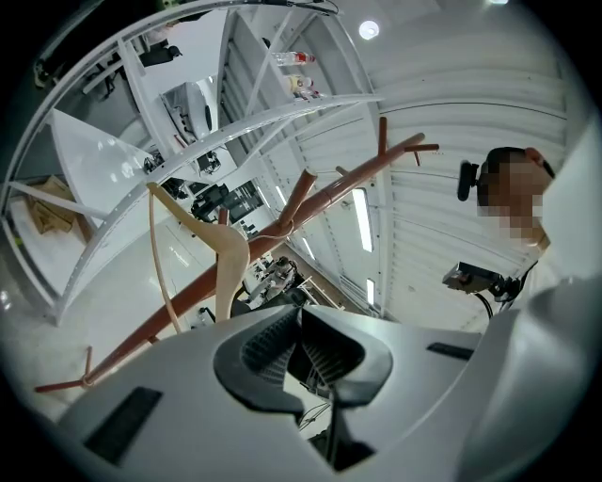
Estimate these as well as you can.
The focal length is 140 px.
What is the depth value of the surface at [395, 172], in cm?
156.1 centimetres.
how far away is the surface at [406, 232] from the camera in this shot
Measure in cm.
194.6 centimetres.
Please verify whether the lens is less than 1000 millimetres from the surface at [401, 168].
No.
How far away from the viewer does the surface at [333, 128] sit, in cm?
176.7 centimetres.
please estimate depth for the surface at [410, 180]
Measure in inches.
57.2 inches.
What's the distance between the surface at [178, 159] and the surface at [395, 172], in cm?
212.0 centimetres.
